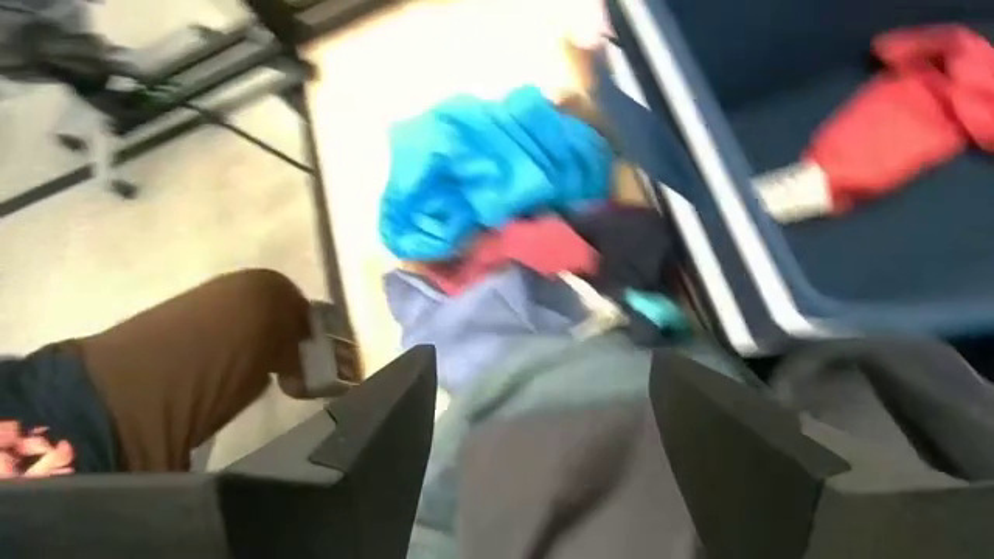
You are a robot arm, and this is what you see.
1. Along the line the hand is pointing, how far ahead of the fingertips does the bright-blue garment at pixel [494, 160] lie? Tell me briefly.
32.3 centimeters.
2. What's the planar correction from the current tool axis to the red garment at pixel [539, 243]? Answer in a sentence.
Shift 1.9 centimeters right and 5.0 centimeters down.
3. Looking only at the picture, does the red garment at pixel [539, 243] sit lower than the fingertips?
No.
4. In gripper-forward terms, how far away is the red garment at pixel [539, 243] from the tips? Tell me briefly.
About 27.2 centimeters.
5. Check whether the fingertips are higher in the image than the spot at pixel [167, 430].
Yes.
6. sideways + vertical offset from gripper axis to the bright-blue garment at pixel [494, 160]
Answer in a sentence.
Jog 1.5 centimeters left and 0.4 centimeters up.
